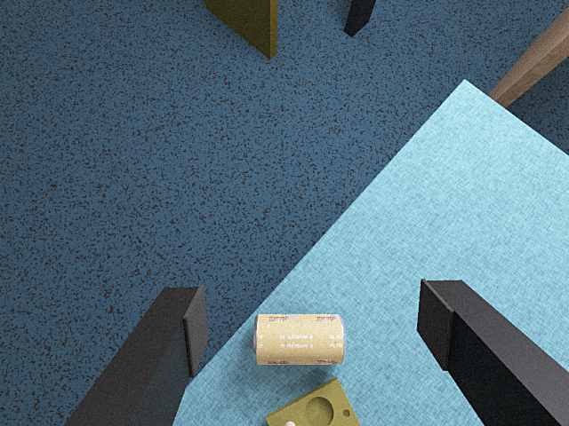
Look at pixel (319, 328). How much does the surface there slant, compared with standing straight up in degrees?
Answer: 62
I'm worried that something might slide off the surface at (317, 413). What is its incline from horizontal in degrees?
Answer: 0
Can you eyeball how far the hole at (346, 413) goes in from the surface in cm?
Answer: 0.5
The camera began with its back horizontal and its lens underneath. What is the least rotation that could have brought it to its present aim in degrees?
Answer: 15
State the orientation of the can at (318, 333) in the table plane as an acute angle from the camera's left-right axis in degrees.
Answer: 0
